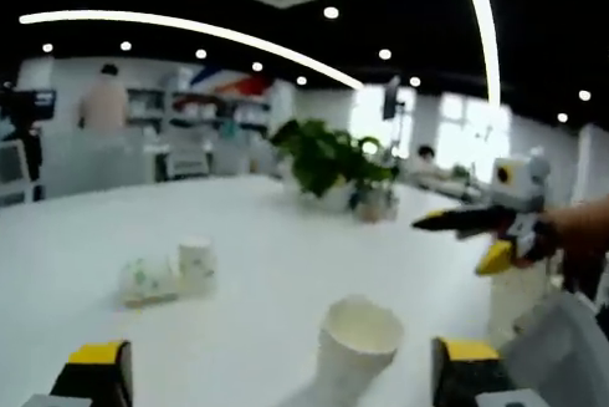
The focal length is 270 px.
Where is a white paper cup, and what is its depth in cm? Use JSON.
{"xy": [362, 334], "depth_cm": 21.1}
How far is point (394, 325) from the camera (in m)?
0.196
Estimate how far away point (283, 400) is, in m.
0.228
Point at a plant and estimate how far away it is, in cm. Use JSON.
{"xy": [328, 157], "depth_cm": 73.4}
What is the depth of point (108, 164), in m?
0.911
